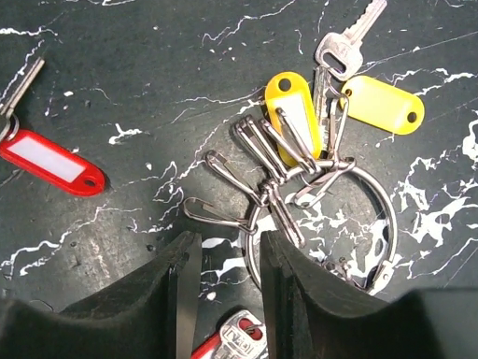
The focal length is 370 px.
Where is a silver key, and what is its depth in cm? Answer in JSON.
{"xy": [343, 47], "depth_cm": 19.4}
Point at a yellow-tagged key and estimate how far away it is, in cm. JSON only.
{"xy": [380, 104], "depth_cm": 19.7}
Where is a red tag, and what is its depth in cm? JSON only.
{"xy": [44, 159], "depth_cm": 16.0}
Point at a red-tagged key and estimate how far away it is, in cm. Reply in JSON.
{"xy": [203, 356], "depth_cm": 18.3}
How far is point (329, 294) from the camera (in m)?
0.082
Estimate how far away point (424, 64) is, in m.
0.205
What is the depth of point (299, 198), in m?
0.193
